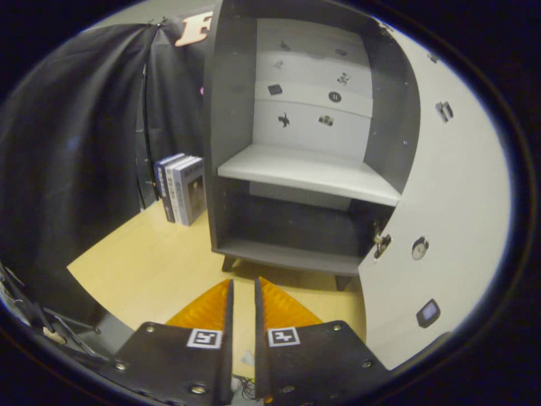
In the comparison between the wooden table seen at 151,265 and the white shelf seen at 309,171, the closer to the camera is the white shelf.
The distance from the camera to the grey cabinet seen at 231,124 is 13 in.
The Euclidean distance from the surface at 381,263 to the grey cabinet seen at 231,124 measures 16 in.
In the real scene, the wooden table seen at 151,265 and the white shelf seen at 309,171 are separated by 19 in, point to point.
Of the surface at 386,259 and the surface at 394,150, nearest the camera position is the surface at 386,259.
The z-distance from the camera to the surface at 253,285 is 16 in.
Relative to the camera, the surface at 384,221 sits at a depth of 13 in.
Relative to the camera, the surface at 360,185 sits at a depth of 12 in.
